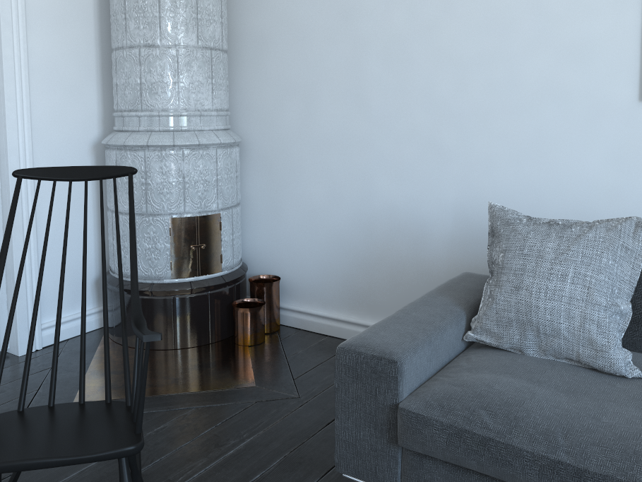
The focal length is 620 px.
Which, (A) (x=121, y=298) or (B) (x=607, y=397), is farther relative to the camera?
(A) (x=121, y=298)

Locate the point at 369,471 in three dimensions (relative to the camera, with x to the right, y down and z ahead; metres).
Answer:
(0.14, 0.68, 1.93)

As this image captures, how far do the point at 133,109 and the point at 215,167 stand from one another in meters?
0.49

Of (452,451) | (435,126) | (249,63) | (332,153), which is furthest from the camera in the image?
(249,63)

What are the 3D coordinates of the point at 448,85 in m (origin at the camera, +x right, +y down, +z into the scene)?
(0.58, -0.70, 2.76)

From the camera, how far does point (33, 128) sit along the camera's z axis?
305 centimetres

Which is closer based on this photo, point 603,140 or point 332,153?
point 603,140

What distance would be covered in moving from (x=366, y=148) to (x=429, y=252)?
1.96ft

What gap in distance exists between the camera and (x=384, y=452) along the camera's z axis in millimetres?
1885

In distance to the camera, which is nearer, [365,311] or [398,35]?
[398,35]

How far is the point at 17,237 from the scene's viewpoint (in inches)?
120

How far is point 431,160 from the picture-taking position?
2874 mm

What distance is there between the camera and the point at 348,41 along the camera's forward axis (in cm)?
301

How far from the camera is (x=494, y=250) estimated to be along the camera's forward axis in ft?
7.20

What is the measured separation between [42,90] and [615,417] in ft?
9.30

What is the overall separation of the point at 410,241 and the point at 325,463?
118 cm

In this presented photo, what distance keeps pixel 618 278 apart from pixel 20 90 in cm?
270

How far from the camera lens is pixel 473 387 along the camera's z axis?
184 cm

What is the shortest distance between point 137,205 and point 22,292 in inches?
27.3

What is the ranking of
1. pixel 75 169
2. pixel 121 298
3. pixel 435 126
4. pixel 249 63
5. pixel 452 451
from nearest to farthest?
pixel 452 451 < pixel 121 298 < pixel 75 169 < pixel 435 126 < pixel 249 63

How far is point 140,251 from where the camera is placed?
10.3 ft

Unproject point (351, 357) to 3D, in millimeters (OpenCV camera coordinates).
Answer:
(90, 343, 1894)

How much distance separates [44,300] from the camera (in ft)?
10.6
